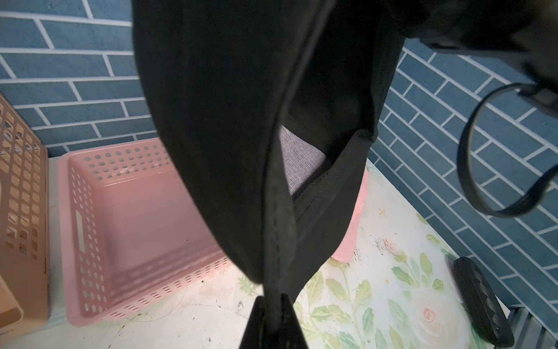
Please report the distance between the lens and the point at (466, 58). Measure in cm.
43.5 cm
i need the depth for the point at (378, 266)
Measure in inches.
16.8 in
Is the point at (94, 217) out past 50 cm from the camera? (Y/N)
N
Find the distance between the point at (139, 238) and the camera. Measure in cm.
34.2 cm
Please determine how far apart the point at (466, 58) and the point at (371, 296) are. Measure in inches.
20.8 in
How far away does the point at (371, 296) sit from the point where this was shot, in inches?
15.2 in
